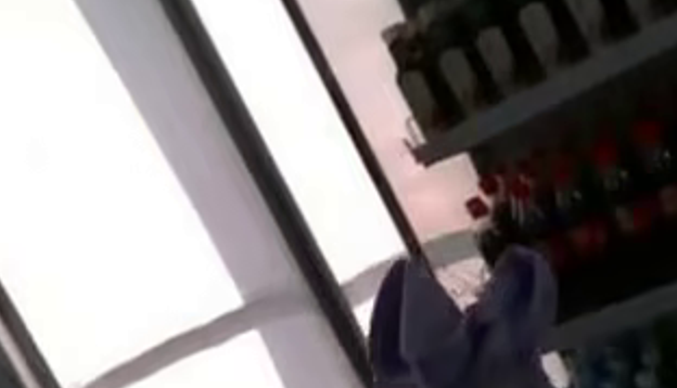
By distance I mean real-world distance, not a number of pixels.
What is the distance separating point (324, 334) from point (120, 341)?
77.5 centimetres

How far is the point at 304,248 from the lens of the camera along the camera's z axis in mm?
2087

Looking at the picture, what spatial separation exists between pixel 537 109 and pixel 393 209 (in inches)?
10.67

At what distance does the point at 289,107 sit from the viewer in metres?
2.027

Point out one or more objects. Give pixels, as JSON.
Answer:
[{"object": "lavender cloth", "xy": [463, 334]}]

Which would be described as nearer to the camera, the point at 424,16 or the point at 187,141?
the point at 424,16

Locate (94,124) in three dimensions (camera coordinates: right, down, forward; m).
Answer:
(-0.751, -0.212, 2.324)

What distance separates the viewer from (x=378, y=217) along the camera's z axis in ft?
6.415

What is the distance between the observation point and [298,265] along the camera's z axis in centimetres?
211.6

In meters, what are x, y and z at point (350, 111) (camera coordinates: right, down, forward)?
(0.021, -0.124, 1.108)

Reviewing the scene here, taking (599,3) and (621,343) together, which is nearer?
(599,3)

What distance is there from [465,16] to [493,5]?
47mm

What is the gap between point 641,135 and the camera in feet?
3.406

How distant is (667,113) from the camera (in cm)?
105.4

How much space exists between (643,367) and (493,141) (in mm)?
558

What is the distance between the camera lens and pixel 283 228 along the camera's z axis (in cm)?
209.8

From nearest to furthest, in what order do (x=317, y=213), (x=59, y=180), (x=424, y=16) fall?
(x=424, y=16) → (x=317, y=213) → (x=59, y=180)

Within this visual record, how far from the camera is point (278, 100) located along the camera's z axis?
2.035 metres
